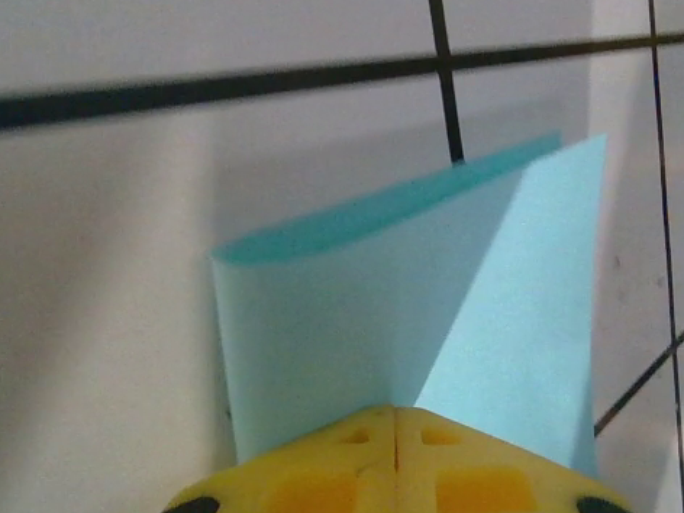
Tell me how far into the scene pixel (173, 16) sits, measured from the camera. Looks like 7.2 centimeters.
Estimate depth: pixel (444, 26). It's about 10.4 centimeters away.
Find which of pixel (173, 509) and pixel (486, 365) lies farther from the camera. Pixel (486, 365) lies farther out.
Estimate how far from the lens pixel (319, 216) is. Depth: 8.8 centimeters.
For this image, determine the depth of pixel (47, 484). It's roughly 6.7 centimeters from the lens.
